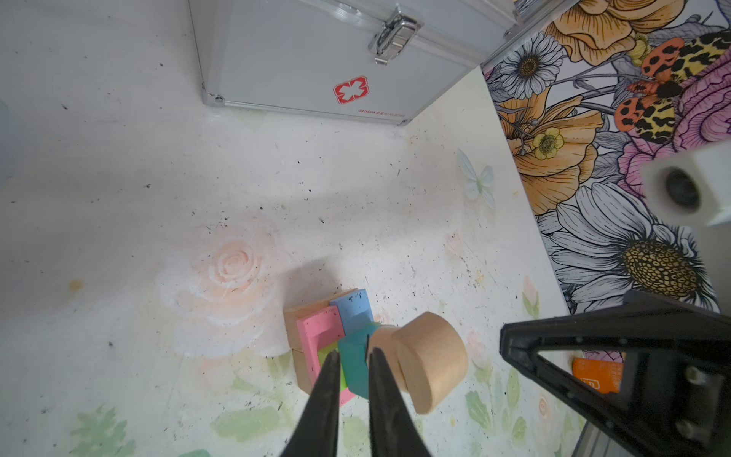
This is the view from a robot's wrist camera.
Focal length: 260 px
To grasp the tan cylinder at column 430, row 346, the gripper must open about 3.3 cm.
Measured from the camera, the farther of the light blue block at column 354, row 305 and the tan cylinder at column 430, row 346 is the light blue block.
